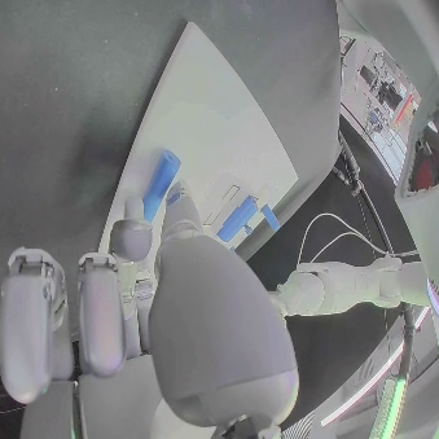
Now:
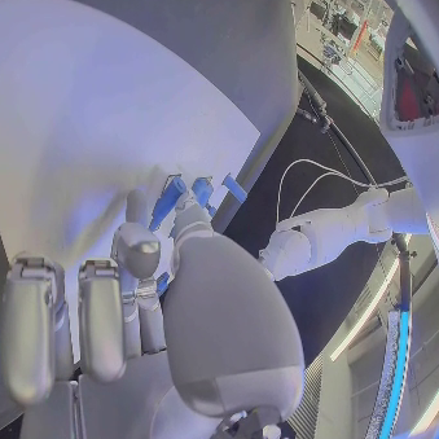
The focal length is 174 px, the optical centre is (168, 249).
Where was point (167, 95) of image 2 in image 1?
[249, 128]
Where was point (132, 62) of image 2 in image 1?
[239, 101]
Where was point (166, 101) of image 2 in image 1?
[247, 131]
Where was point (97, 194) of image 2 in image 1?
[192, 174]
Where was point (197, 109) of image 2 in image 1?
[261, 143]
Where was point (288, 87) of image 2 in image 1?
[328, 143]
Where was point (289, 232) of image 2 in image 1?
[307, 274]
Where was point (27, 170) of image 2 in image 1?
[168, 134]
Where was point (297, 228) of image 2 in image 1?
[315, 273]
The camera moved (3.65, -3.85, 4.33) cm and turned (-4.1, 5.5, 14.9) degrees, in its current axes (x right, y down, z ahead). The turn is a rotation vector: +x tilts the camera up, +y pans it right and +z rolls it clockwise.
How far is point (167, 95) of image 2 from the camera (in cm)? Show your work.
Match in image 1: (249, 128)
Lens distortion: too large to triangulate
Depth by eye ≈ 9.4 cm
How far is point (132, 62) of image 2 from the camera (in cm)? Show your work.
Match in image 1: (239, 101)
Lens distortion: too large to triangulate
Depth by eye ≈ 6.6 cm
